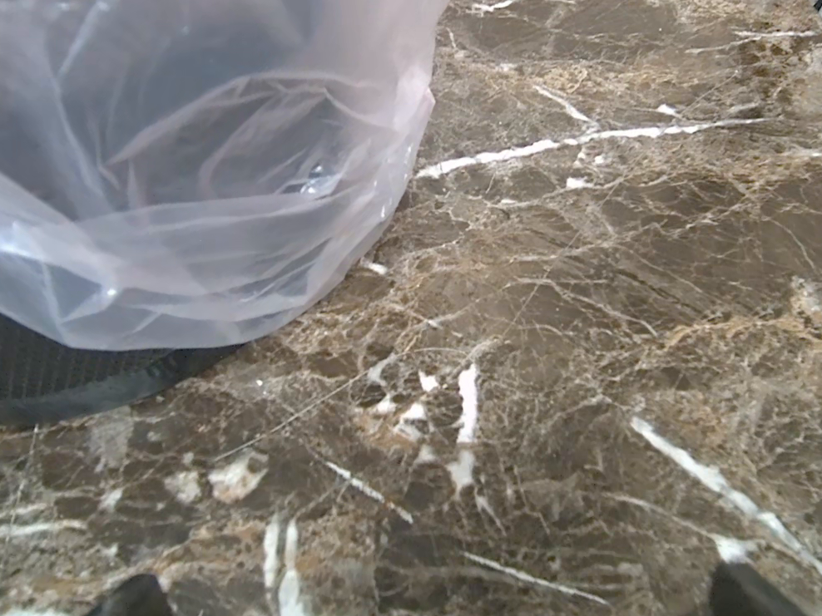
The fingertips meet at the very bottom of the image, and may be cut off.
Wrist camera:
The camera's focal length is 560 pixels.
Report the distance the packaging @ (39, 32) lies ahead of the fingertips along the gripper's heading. 2.3 cm
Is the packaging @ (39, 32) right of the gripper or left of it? left
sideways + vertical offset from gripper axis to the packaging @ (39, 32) left: 5.8 cm; up: 8.2 cm
